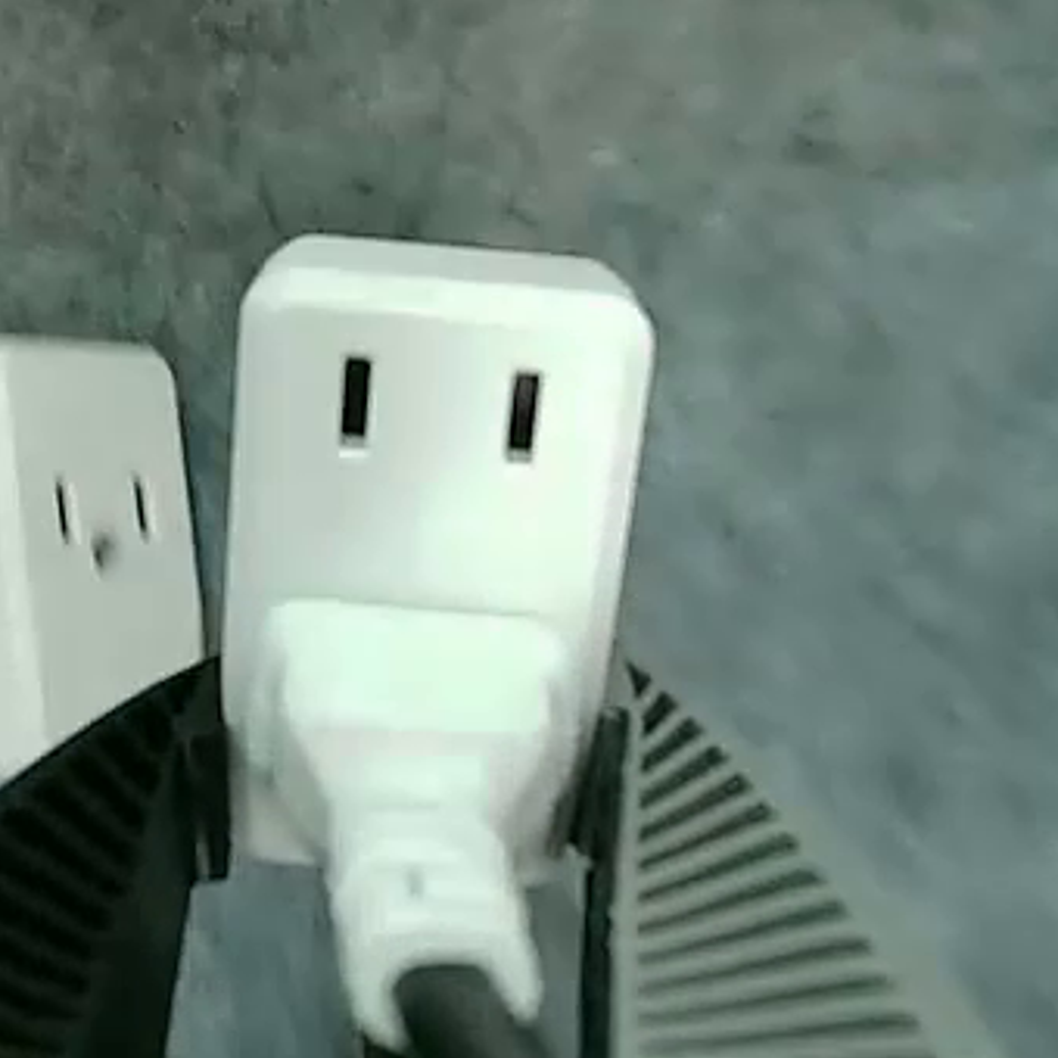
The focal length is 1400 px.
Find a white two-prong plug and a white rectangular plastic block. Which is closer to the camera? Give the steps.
White two-prong plug: at (440, 402), depth ≈ 10.3 cm
White rectangular plastic block: at (45, 465), depth ≈ 15.1 cm
Comparison: 10.3 < 15.1
Answer: white two-prong plug
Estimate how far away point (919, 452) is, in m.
0.128
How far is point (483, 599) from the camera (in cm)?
10.7
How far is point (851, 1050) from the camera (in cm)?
7.9
